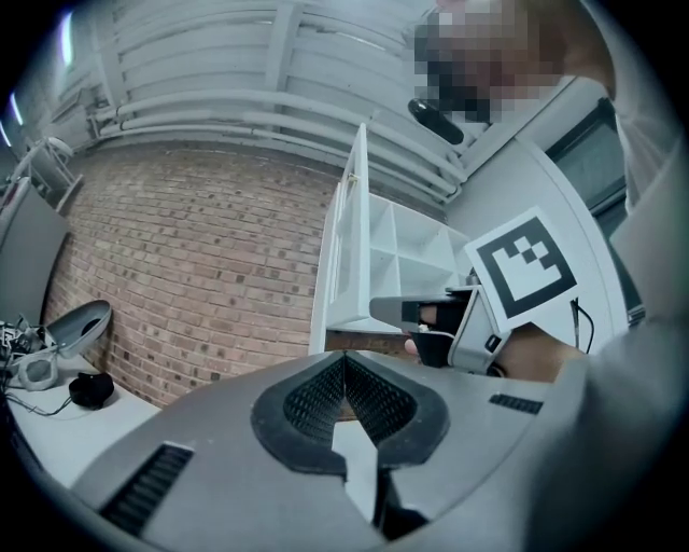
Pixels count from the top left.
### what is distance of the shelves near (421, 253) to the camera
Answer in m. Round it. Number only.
1.06

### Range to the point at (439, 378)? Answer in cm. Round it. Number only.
6

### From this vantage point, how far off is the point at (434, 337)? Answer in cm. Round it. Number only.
15

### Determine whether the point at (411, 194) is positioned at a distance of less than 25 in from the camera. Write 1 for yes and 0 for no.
0

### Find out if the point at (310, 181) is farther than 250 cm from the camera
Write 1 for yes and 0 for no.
0

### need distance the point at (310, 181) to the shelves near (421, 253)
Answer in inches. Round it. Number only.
37

